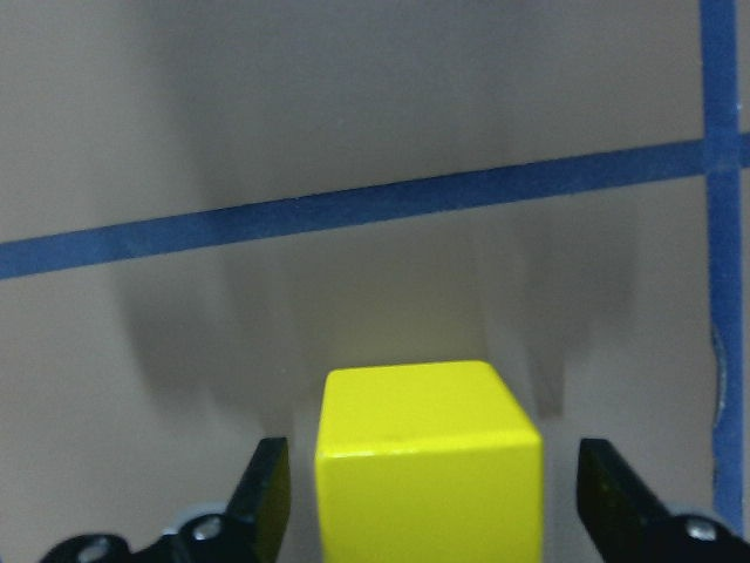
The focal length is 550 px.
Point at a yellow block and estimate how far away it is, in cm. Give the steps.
Location: (429, 458)
Opposite edges: (315, 461), (543, 461)
Size in the image = 543 - 315 = 228 px
True size: about 5.0 cm
Depth = focal length * true size / size in the image = 550 * 5.0 / 228 = 12.1 cm
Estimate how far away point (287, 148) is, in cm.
15.8
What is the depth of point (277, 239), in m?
0.163
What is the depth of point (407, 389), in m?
0.150
